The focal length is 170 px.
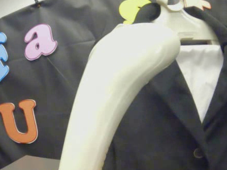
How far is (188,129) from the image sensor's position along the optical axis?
0.260m

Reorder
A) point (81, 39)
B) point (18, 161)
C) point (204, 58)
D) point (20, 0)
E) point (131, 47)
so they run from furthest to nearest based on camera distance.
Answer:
point (20, 0), point (81, 39), point (18, 161), point (204, 58), point (131, 47)

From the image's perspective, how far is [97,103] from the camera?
105 mm

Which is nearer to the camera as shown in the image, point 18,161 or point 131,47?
point 131,47

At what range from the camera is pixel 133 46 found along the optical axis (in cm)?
11.6

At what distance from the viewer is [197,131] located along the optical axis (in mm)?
253

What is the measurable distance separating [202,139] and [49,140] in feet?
2.636

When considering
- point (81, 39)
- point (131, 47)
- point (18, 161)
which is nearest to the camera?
point (131, 47)

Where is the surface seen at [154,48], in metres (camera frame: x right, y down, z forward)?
(0.031, -0.032, 0.118)

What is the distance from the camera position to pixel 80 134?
0.328 ft

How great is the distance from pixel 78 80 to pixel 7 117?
541 mm

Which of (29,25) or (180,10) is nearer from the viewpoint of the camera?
(180,10)

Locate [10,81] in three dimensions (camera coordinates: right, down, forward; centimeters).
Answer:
(-60.7, -4.2, 86.0)

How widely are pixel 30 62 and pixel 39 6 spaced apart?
0.430 m

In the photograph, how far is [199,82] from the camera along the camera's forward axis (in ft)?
0.923

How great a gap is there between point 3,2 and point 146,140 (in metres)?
1.696

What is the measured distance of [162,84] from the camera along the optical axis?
0.924 ft

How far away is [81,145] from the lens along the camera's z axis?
9.8 cm

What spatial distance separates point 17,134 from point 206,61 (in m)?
1.023

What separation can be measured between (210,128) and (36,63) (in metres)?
0.864

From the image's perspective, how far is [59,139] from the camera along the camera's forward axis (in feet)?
2.656

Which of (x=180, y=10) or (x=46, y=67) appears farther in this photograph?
(x=46, y=67)

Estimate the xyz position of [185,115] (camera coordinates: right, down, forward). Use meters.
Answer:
(0.126, 0.053, 0.262)
